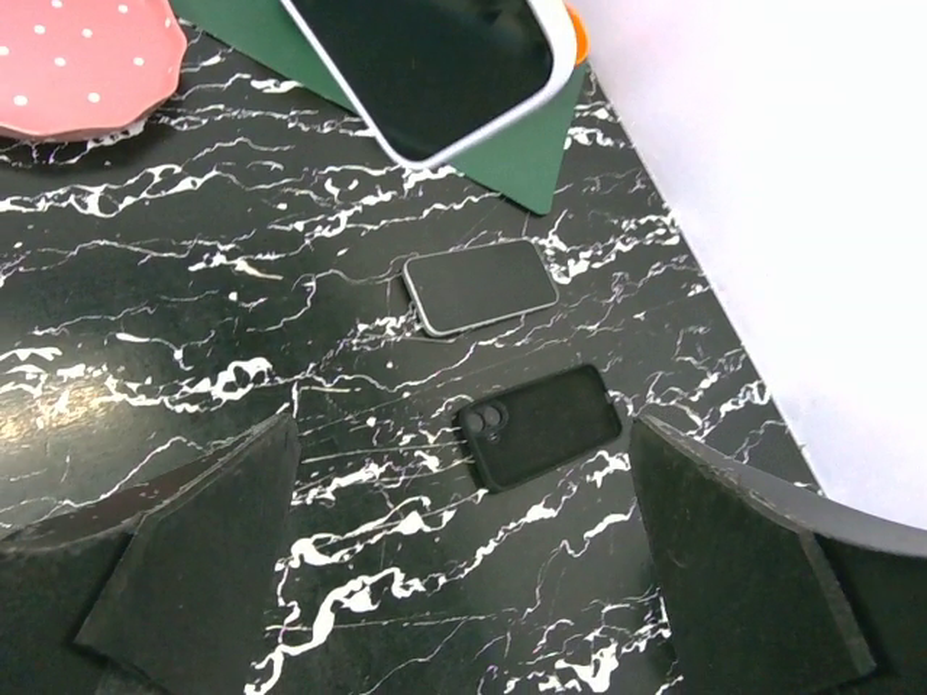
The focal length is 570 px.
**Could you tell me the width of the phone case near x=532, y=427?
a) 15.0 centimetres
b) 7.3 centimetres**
b

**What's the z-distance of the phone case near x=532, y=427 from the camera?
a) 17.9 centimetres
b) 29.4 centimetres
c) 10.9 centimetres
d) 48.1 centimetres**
d

